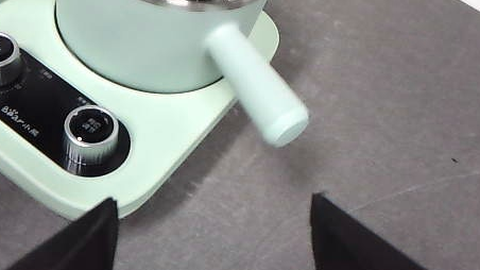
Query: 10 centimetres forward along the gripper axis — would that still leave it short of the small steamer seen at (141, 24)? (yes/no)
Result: Yes
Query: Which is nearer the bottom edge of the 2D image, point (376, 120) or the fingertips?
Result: The fingertips
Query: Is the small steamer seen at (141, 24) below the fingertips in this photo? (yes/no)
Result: No
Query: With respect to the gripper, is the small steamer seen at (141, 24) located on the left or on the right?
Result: Left
